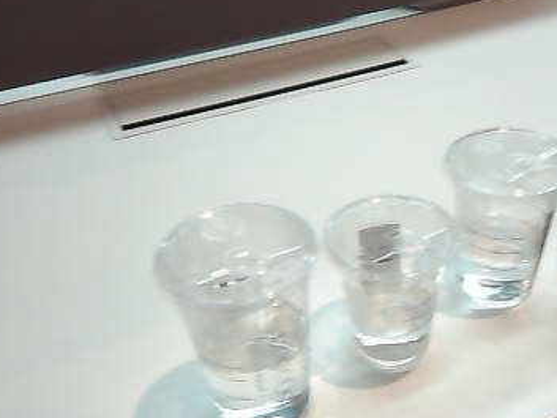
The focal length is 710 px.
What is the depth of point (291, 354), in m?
0.450
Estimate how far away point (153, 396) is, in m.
0.529
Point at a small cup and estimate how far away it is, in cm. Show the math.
Position in the image: (388, 242)
Endpoints: (388, 196), (388, 369)
Span in the image = 369 - 196 = 173 px
Actual span ~ 12.8 cm
Depth = focal length * actual span / span in the image = 710 * 12.8 / 173 = 52.5 cm
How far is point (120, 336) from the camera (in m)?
0.578
